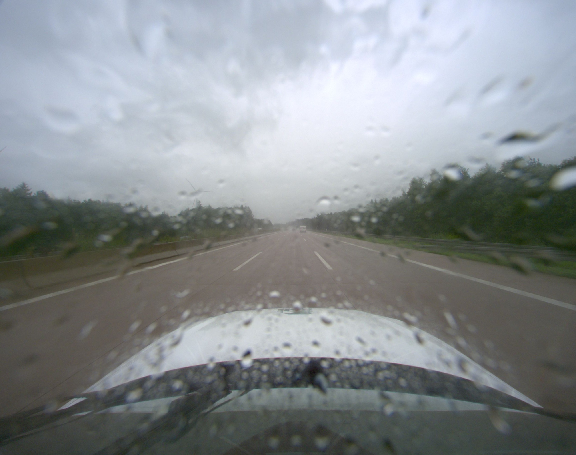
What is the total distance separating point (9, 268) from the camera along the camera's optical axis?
17.4 ft

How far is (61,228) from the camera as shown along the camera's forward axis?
49.4 meters

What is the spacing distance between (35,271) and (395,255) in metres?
13.6

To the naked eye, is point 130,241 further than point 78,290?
Yes

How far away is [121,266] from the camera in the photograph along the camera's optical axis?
8.47m

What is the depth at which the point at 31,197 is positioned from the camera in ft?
159

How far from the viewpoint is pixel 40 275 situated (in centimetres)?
589

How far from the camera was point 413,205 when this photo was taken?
52.3m

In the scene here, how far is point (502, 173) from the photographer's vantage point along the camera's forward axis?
37.6 m

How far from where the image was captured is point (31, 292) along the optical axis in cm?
557

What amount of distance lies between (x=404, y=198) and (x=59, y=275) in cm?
6214

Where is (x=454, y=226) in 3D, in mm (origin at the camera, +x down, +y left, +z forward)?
(55, -26497, 35202)

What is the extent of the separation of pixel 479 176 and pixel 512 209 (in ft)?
37.0

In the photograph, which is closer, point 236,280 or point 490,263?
point 236,280

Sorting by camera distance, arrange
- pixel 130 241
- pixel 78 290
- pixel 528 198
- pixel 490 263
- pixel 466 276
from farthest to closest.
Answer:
1. pixel 528 198
2. pixel 130 241
3. pixel 490 263
4. pixel 466 276
5. pixel 78 290

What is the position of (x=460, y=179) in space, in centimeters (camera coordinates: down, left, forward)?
(-823, -2985, 3818)

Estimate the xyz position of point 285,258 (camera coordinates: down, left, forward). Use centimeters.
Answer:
(159, 36, 1094)

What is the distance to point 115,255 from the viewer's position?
27.5 ft

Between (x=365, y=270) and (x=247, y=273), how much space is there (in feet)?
13.4

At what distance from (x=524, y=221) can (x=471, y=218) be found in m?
5.89

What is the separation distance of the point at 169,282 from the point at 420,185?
5818 cm

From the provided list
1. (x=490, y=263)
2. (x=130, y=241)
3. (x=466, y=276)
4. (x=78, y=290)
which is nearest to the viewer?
(x=78, y=290)
